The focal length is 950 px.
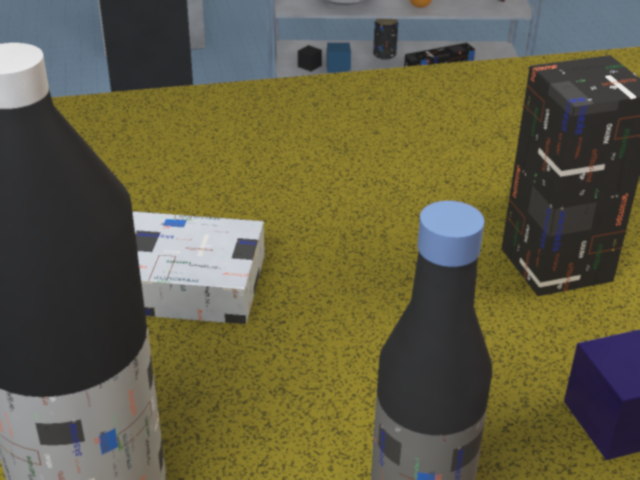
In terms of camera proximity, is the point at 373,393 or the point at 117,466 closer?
the point at 117,466

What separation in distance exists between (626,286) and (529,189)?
12.0cm

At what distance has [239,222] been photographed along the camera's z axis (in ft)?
2.568

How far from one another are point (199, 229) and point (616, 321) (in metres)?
0.339

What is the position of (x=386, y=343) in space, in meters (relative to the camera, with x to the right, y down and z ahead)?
(0.035, 0.055, 0.502)

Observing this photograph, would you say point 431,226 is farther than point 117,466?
No

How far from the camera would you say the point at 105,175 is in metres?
0.439

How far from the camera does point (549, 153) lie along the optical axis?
27.92 inches

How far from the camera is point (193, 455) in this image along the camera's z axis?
629 mm

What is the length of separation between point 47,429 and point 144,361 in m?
0.058

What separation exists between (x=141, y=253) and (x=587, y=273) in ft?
1.171

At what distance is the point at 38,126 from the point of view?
16.02 inches

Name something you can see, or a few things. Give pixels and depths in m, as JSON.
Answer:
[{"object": "box", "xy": [573, 173], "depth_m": 0.701}]

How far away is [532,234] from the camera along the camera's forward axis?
2.484 ft

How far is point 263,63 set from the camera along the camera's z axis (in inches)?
112.90

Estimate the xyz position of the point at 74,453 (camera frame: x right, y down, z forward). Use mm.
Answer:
(-124, 108, 482)

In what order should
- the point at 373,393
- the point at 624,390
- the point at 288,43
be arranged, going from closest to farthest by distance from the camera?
1. the point at 624,390
2. the point at 373,393
3. the point at 288,43

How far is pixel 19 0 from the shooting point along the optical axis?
3.239 meters
